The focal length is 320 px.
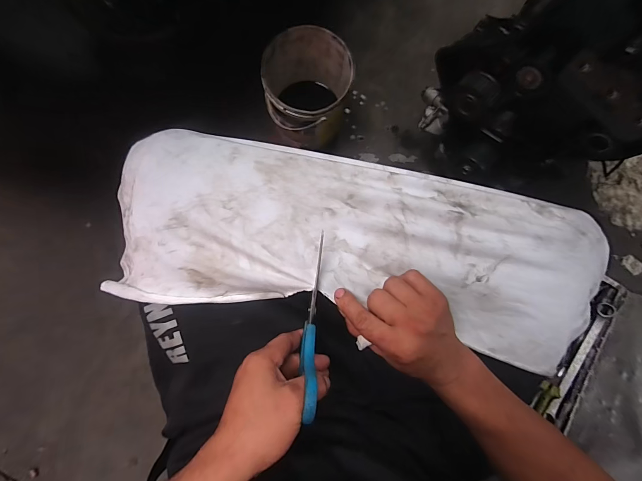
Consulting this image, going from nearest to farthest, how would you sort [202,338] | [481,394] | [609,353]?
[481,394], [202,338], [609,353]

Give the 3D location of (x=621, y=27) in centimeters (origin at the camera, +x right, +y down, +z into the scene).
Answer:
(29.4, -20.8, 30.7)

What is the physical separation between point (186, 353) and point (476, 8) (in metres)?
0.98

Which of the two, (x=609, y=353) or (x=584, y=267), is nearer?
(x=584, y=267)

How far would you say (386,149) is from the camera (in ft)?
2.62

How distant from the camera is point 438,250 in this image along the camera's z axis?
1.200 ft

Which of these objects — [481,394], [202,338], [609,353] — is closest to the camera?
[481,394]

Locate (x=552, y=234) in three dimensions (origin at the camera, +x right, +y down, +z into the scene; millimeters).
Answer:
(274, -8, 373)

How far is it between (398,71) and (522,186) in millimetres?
436

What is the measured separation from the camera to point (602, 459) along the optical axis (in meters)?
0.63

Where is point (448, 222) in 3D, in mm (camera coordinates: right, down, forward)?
(150, -21, 372)

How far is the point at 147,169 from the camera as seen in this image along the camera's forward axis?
35.1cm

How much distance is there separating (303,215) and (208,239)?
109 millimetres

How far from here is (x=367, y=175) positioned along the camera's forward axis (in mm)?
380

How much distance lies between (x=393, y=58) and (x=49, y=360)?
107.8 cm

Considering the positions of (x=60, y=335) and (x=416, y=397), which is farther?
(x=60, y=335)

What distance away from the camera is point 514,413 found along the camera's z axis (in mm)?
304

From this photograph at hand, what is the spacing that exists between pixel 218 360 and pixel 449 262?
11.32 inches

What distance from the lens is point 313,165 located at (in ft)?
1.23

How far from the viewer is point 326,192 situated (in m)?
0.37

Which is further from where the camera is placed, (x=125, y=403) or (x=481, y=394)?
(x=125, y=403)

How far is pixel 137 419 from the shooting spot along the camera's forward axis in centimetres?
72.5
